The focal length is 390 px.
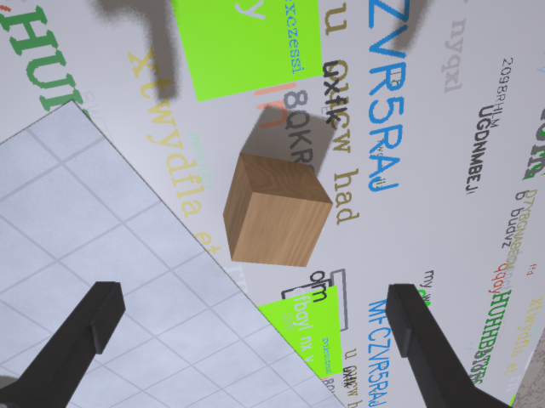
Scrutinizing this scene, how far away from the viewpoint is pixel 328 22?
0.533 feet

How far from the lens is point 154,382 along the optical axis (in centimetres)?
26.9

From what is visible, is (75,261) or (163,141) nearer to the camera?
(163,141)

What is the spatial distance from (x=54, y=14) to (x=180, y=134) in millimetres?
64

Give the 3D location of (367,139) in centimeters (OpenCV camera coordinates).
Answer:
(4.9, -3.3, 19.8)

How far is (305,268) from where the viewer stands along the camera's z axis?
24.0 centimetres

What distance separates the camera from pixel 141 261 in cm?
20.9

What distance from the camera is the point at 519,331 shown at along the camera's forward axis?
0.340m

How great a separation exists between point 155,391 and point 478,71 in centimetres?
28.5

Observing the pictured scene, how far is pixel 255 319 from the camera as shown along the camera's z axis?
0.837ft

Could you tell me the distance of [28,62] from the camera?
147 mm

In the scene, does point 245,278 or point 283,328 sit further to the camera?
point 283,328

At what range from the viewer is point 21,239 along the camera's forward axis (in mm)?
187

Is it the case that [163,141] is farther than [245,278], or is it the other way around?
[245,278]

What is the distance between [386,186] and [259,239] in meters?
0.088

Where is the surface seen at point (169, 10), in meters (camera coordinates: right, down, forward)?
(-0.040, -0.074, 0.148)

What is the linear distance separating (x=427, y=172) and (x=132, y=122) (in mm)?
158
